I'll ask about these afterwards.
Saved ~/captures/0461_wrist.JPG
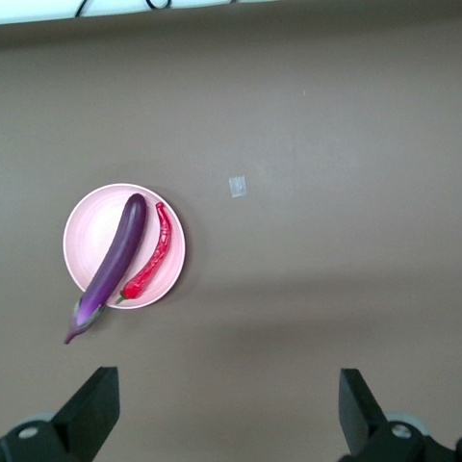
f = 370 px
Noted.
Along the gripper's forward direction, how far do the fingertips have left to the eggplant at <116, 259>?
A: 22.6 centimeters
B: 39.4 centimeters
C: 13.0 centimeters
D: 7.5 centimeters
B
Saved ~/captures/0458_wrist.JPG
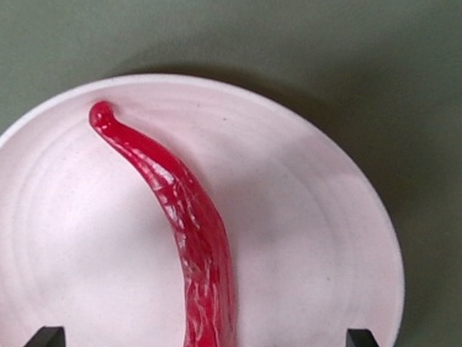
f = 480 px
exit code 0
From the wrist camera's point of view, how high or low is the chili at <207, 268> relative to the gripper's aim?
1.1 centimeters up
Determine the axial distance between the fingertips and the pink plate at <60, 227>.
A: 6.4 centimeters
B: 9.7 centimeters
A
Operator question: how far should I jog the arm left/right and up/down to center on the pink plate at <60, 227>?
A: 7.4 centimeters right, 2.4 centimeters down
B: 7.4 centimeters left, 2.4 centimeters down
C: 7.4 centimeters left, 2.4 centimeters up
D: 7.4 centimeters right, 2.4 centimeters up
C
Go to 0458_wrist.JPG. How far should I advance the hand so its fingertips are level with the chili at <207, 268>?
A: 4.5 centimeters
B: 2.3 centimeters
A
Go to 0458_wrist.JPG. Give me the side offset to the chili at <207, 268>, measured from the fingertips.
0.3 centimeters left
